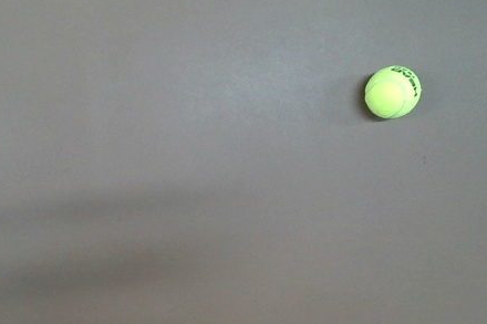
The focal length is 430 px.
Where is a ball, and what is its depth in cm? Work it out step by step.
Location: (392, 93)
Edge pixels: (382, 70), (403, 114)
Size in the image = sqrt((403 - 382)^2 + (114 - 70)^2) = 49 px
Real size ≈ 6.3 cm
Depth = focal length * real size / size in the image = 430 * 6.3 / 49 = 55.3 cm
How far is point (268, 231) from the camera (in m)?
0.635
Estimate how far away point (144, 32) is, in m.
0.590
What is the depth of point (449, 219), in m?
0.621
